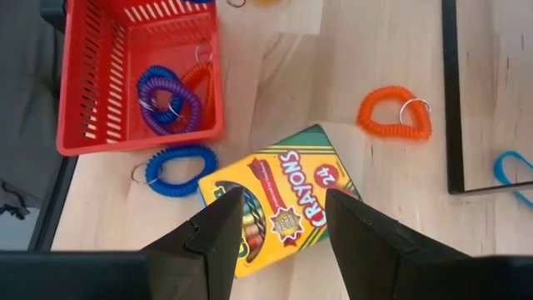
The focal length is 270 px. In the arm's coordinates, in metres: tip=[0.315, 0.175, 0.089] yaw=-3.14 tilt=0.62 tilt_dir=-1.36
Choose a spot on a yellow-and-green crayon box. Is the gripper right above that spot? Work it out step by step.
Yellow-and-green crayon box: pixel (279, 196)
Going straight down, the gripper lands at: (295, 206)
Error right in the picture ≈ -0.011 m
Error up in the picture ≈ 0.007 m
Picture right, in the arm's axes = (cos(yaw), sin(yaw)) = (cos(-3.14), sin(-3.14)) = (-1.000, -0.002)
Picture up, in the arm's axes = (-sin(yaw), cos(yaw)) = (0.002, -1.000)
Move = error right × picture right + error up × picture up = -0.011 × (-1.000, -0.002) + 0.007 × (0.002, -1.000) = (0.011, -0.007) m
Goal = tip + move = (0.315, 0.175) + (0.011, -0.007) = (0.326, 0.168) m
Distance to move = √(0.011² + (-0.007)²) = 0.013 m
Lined up (within 0.02 m)? 0.013 < 0.02, so yes
